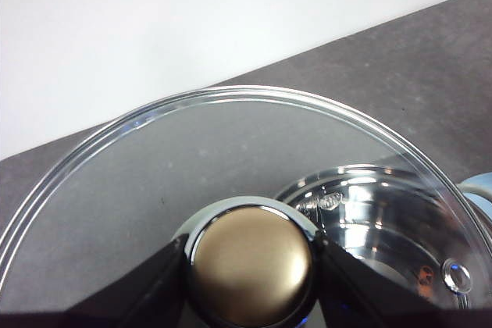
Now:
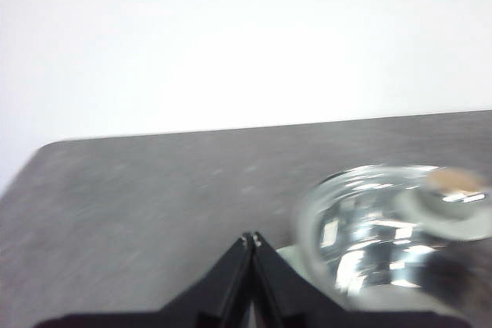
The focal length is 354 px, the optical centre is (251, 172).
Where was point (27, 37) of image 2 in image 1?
out of view
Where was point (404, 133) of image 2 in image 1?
[347, 68]
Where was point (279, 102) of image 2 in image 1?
[216, 61]
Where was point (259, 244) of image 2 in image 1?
on the gripper
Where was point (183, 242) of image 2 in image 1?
hidden
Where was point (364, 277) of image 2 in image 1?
hidden
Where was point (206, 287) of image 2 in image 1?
on the gripper
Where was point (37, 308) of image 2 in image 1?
out of view
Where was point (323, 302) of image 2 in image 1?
on the gripper
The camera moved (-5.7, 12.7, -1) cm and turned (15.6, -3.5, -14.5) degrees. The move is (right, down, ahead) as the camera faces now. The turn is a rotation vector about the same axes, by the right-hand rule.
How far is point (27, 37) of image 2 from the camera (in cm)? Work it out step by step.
Match in image 1: out of view, so can't triangulate
Depth ~ 65.4 cm
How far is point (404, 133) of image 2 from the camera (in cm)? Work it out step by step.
Match in image 1: (347, 68)
Lens distortion: small
With the camera's turn undone = (347, 68) rotated by (-15.6, 3.5, 14.5) degrees = (378, 195)
Shift in y = 195 - 133 = 62 px
Pixels from centre = 195 - 172 = 23 px
Depth = (focal length * move down - pixels from centre * move ahead) / shift = (354 * 12.7 - 23 * (-1)) / 62 = (4495.8 - (-23)) / 62 = 4518.8 / 62 = 72.9 cm
